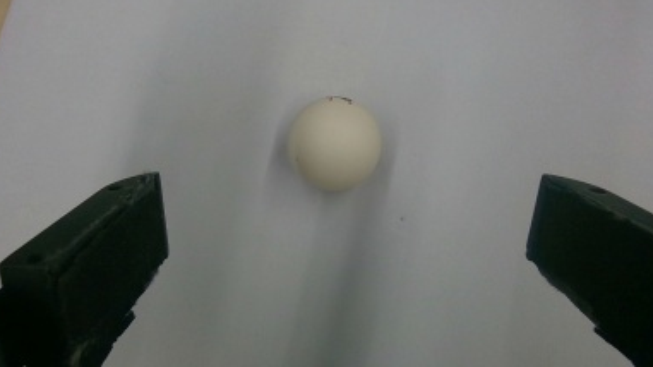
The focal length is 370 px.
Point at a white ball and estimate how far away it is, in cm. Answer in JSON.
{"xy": [335, 138], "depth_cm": 14.6}
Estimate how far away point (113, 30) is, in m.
0.210
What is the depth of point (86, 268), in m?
0.063
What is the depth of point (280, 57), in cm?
19.5
